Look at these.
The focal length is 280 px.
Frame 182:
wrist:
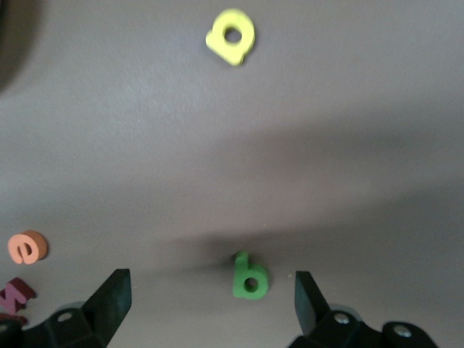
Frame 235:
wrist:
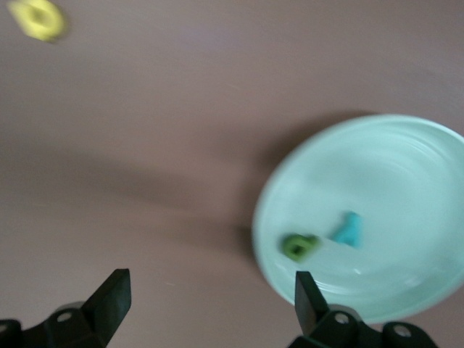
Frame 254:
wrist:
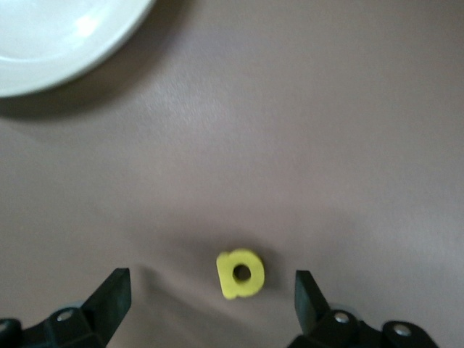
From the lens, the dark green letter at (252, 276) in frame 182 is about 19.2 centimetres away.
